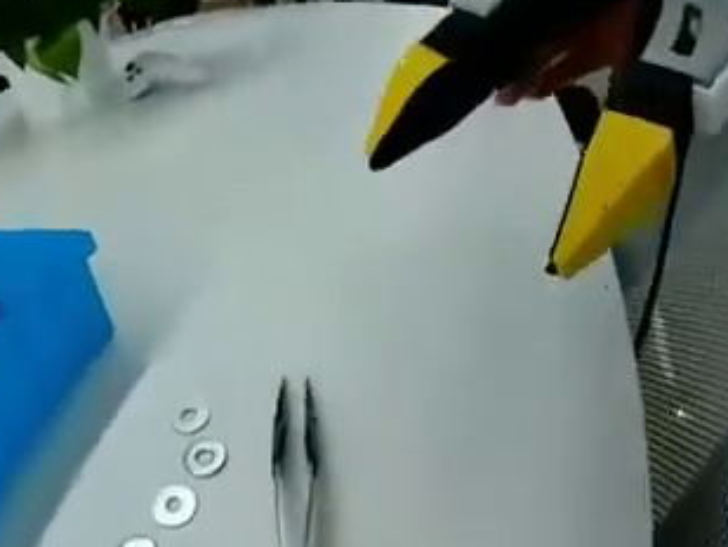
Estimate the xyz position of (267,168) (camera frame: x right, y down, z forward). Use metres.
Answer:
(-0.067, -0.079, 0.355)

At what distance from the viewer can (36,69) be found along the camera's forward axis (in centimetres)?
47.1

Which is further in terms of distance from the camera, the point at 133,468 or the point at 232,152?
the point at 232,152

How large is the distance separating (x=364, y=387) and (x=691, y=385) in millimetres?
146

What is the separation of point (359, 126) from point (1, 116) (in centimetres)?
64.5

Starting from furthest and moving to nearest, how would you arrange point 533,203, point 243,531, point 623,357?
1. point 533,203
2. point 623,357
3. point 243,531

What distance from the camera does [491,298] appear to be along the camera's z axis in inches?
9.47

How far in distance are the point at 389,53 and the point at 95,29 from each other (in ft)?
1.31

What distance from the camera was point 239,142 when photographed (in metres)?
0.40

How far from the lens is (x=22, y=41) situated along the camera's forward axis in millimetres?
434

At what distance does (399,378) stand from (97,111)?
544mm

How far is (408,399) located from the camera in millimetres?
190

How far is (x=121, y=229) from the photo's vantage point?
0.973 feet

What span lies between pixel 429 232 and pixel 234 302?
11.8 centimetres

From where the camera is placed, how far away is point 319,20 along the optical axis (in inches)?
39.33

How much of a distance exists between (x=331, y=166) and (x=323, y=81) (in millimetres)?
244

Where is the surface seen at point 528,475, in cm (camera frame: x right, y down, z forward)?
(6.2, 6.9, 16.3)

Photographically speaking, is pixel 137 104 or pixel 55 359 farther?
pixel 137 104

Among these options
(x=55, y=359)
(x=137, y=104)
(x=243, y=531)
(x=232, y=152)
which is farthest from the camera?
(x=137, y=104)

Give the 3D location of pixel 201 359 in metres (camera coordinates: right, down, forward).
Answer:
(-0.071, 0.036, 0.206)

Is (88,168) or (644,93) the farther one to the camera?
(88,168)

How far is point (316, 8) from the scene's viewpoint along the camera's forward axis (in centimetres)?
118.8

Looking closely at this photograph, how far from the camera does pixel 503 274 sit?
0.840 ft
